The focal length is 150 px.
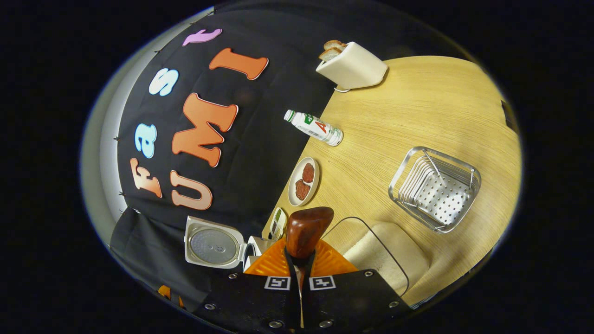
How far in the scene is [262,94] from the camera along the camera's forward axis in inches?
23.36

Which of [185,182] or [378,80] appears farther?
[185,182]

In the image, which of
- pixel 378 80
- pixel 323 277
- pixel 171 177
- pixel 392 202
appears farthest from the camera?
pixel 171 177

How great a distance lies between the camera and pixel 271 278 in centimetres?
6.2

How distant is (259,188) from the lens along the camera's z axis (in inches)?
32.72

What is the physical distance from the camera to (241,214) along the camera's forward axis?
2.974 feet

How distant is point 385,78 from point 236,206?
1.031 m

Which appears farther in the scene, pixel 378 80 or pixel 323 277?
pixel 378 80

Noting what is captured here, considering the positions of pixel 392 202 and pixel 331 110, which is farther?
pixel 331 110

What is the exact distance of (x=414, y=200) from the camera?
177mm

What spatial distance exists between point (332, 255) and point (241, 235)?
520 millimetres

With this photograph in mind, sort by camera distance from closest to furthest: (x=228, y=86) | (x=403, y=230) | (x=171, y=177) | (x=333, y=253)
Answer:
(x=333, y=253) → (x=403, y=230) → (x=228, y=86) → (x=171, y=177)

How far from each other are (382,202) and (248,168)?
0.673m

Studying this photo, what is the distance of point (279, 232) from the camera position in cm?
62.4

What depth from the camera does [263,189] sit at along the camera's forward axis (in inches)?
33.07

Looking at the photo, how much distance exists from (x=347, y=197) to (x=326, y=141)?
202 mm

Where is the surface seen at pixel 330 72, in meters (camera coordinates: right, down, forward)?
(0.103, -0.353, 0.365)

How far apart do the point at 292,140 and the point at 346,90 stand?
383 mm

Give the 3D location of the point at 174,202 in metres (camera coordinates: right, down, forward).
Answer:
(-0.871, 0.260, 0.744)

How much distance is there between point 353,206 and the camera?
1.014 feet

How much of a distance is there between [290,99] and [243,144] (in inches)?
13.35

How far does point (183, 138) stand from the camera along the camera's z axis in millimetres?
586

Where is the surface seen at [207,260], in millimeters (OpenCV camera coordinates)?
(-358, 406, 398)
